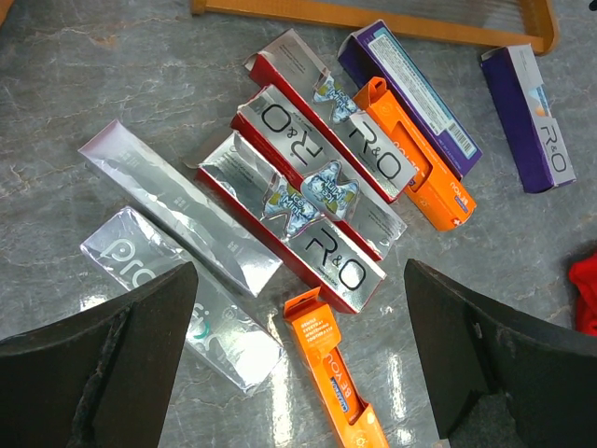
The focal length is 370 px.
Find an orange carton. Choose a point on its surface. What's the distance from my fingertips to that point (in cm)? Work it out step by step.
Where the fingertips would meet: at (299, 271), depth ≈ 14.9 cm
Orange carton: at (440, 196), depth ≈ 37.9 cm
Forward = object depth - fingertip depth = 37.9 - 14.9 = 23.0 cm
Right of the fingertips ≈ 14.4 cm
Down from the fingertips ≈ -4.9 cm
Total distance = sqrt(forward^2 + right^2 + down^2) = sqrt(23.0^2 + 14.4^2 + (-4.9)^2) = 27.6 cm
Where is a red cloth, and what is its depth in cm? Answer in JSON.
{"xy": [583, 271], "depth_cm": 46.6}
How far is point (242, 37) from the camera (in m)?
0.37
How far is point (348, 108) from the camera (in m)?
0.35
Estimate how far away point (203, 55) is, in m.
0.35
